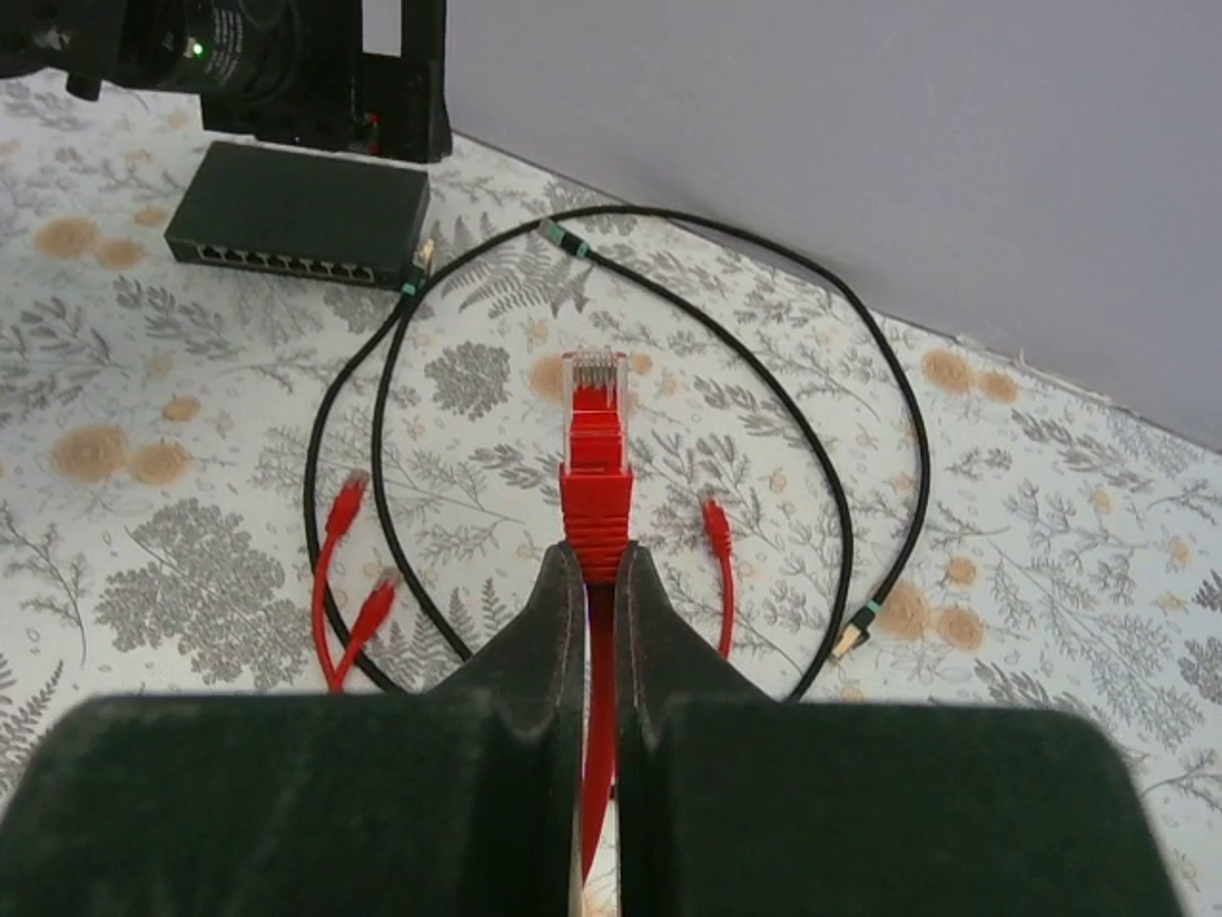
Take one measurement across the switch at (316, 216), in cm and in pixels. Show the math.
True span ≈ 16.4 cm
Edges: (183, 199), (421, 230)
Span in pixels = sqrt((421 - 183)^2 + (230 - 199)^2) = 240 px
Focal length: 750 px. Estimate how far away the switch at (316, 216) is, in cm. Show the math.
Distance = focal length * true span / span in pixels = 750 * 16.4 / 240 = 51.2 cm
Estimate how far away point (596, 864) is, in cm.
37.1
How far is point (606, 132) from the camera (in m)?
0.580
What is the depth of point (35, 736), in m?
0.366
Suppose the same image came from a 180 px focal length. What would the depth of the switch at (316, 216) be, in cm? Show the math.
Distance = focal length * true span / span in pixels = 180 * 16.4 / 240 = 12.3 cm
